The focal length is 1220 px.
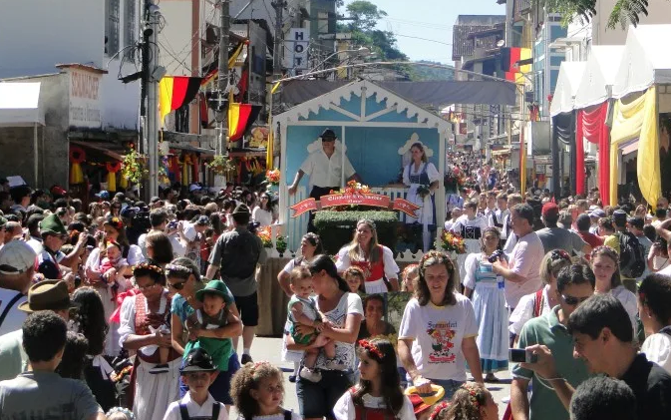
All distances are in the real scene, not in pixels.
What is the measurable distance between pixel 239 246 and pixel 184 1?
31.9 metres

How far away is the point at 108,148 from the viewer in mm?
29119

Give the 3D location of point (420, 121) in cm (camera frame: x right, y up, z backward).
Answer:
(127, 133, -1828)

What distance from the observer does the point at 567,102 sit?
2518 centimetres

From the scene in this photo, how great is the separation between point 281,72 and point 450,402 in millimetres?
49887

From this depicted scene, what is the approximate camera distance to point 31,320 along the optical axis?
543cm

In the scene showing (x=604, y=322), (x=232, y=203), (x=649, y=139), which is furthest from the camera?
(x=232, y=203)

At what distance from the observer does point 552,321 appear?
6.11 m

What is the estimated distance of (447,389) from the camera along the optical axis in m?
7.76

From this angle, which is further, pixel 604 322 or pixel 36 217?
pixel 36 217

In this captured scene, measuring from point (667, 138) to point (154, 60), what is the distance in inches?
380

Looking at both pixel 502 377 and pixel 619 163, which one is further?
pixel 619 163

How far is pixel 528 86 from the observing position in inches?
2695

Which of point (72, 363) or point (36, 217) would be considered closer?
point (72, 363)

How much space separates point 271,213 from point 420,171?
3.16 m

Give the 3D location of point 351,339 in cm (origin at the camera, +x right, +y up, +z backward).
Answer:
(11, -89, -838)

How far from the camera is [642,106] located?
1682 centimetres

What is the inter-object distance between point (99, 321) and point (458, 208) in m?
15.8

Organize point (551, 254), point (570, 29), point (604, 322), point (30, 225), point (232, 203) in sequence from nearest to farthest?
point (604, 322)
point (551, 254)
point (30, 225)
point (232, 203)
point (570, 29)

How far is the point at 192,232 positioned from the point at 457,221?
542 centimetres

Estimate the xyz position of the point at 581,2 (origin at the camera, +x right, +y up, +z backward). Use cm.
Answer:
(194, 163, -956)

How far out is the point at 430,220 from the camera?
1762 cm

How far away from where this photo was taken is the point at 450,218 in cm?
2273
